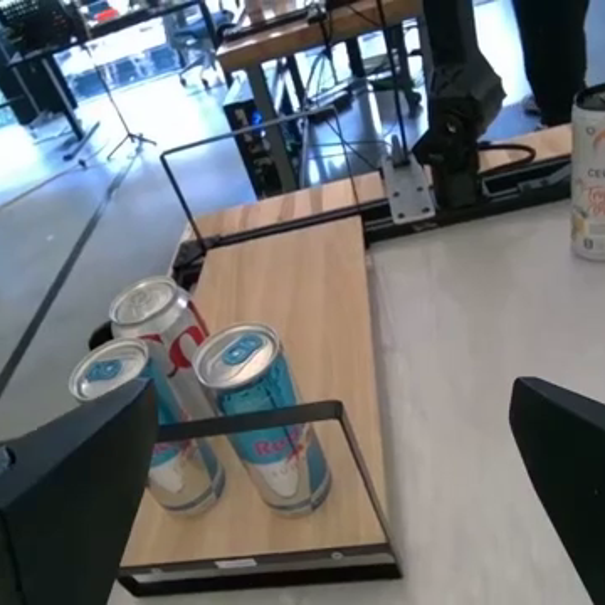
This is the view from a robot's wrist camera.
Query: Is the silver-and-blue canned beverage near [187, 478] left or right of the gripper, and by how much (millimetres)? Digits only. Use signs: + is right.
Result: -78
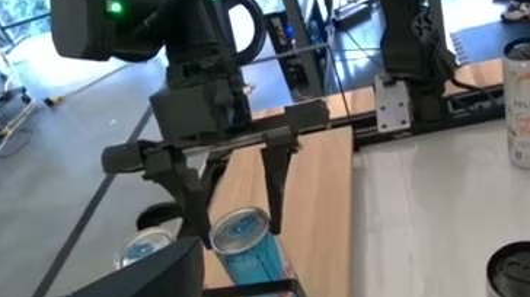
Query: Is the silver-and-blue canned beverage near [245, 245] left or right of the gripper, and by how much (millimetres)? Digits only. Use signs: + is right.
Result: -75
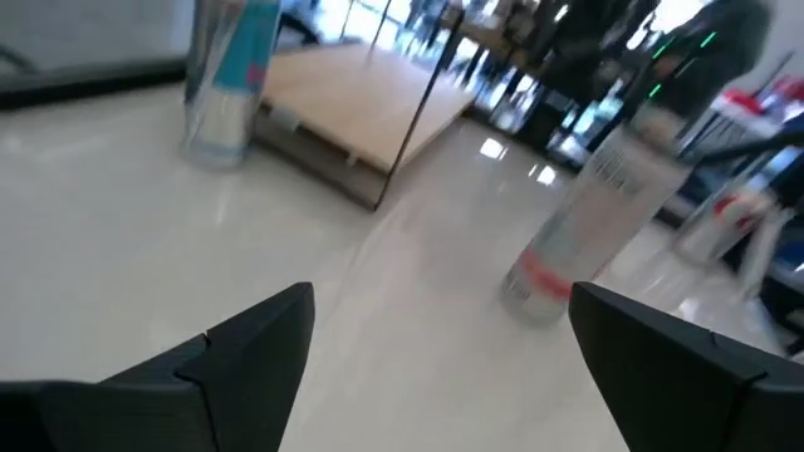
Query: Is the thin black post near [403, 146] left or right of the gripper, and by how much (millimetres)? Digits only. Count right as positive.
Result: -13
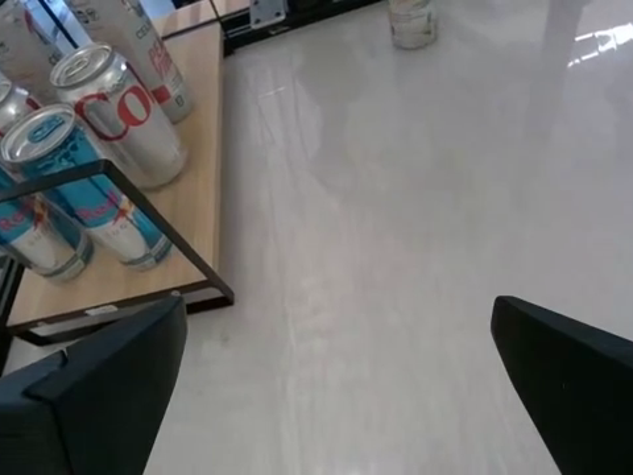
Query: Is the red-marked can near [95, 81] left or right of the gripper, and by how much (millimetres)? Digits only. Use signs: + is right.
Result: -171
